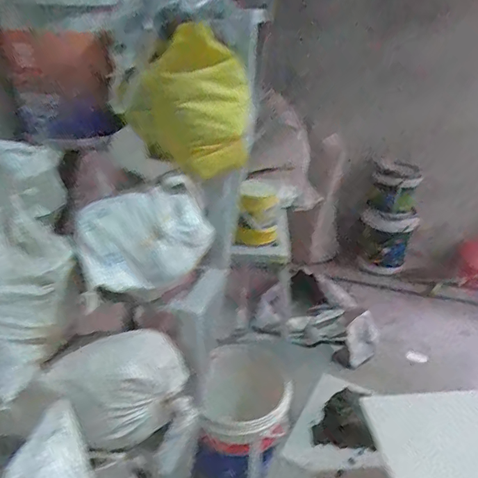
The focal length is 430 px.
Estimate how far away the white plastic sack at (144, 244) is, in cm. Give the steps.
Edges: (82, 272), (211, 224)
Real span ≈ 27.4 cm
Apparent span = √((211 − 82)² + (272 − 224)²) = 138 px
Depth = focal length × real span / apparent span = 430 × 27.4 / 138 = 85.4 cm
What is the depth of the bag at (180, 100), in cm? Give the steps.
Edges: (199, 21), (199, 178)
Real span ≈ 29.1 cm
Apparent span = 178 − 21 = 157 px
Depth = focal length × real span / apparent span = 430 × 29.1 / 157 = 79.7 cm
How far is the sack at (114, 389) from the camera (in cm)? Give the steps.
Edges: (78, 420), (177, 346)
Real span ≈ 24.8 cm
Apparent span = √((177 − 78)² + (420 − 346)²) = 124 px
Depth = focal length × real span / apparent span = 430 × 24.8 / 124 = 86.0 cm
